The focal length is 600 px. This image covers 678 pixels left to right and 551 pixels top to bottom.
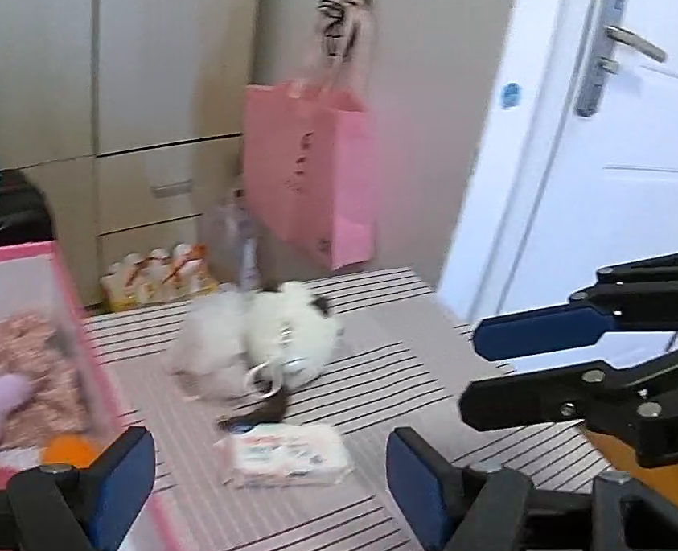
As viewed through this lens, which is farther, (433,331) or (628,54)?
(628,54)

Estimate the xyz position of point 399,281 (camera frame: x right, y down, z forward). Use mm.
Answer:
(67, 7, 666)

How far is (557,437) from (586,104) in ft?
1.76

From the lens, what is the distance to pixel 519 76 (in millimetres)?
745

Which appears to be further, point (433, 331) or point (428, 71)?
point (428, 71)

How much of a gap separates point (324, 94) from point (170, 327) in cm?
60.6

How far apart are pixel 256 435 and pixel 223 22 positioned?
996 millimetres

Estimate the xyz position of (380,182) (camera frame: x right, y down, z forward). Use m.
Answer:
(0.068, -0.152, 0.974)

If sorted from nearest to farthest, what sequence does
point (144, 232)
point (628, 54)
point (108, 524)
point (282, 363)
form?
point (108, 524) < point (282, 363) < point (628, 54) < point (144, 232)

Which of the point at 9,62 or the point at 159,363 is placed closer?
the point at 159,363

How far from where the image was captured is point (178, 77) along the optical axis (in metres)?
1.16

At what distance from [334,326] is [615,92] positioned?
662 mm

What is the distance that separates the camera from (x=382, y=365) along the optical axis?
21.13 inches

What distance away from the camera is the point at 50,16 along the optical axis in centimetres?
92.0

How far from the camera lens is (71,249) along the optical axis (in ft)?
3.95

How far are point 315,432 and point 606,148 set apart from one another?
740 millimetres

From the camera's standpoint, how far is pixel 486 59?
0.74m

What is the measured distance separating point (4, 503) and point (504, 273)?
92.4 cm

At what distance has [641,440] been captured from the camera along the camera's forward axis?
6.09 inches

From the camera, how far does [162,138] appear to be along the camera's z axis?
3.964ft

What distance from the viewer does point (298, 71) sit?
3.448 ft

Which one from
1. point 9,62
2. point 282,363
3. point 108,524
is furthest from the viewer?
point 9,62

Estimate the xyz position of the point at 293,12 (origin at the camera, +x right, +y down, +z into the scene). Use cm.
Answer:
(-8.0, -52.2, 111.2)
